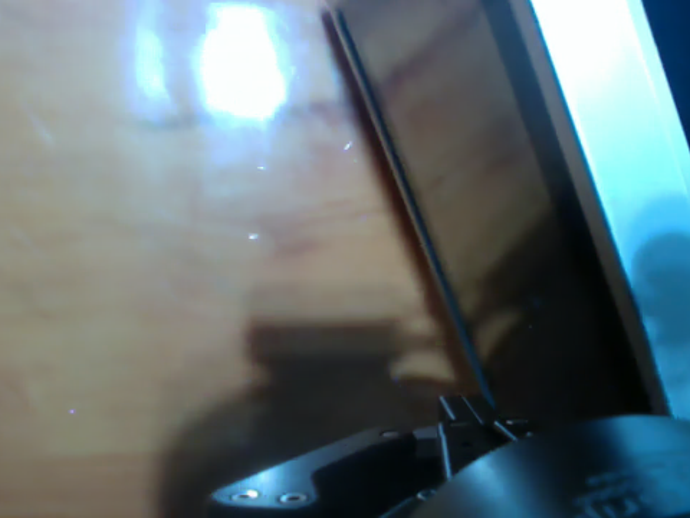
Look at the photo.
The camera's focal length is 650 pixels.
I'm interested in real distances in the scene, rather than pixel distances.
Length of the straight line joining the spot at column 40, row 278 and the spot at column 233, row 432?
Answer: 15.8 cm
So how far away from us is the spot at column 128, row 266 in this picture?
Answer: 41.8 cm
How far is the spot at column 78, row 468 from where the picture was taken?
Answer: 42.5 cm
